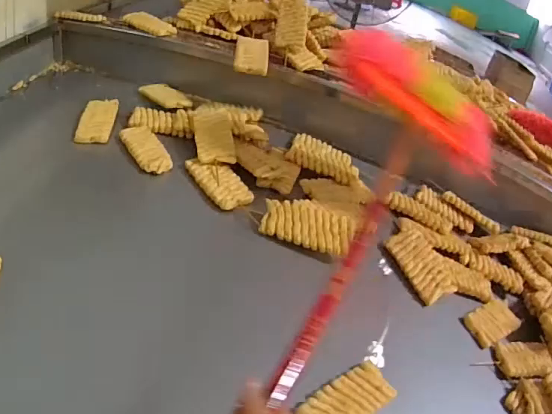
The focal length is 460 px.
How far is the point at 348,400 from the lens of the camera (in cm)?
58.3

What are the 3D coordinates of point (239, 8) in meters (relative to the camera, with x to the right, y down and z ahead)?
(-0.071, -0.529, 1.148)

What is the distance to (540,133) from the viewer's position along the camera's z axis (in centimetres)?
138.5

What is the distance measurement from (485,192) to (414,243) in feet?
1.37

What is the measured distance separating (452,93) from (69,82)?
0.96 m

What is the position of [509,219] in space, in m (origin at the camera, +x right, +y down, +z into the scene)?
(0.632, 0.009, 1.130)

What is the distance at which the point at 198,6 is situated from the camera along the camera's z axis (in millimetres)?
1162

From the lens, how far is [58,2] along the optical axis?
3.742 ft

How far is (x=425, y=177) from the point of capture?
1.16 m

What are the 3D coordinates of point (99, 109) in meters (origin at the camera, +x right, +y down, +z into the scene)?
(-0.393, -0.234, 0.992)

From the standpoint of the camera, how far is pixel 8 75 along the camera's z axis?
99.9cm

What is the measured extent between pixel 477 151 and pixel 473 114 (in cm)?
6.5

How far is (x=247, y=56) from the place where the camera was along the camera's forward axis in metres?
1.04

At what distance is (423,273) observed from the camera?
829 millimetres

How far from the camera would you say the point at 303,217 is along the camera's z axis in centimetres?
83.8
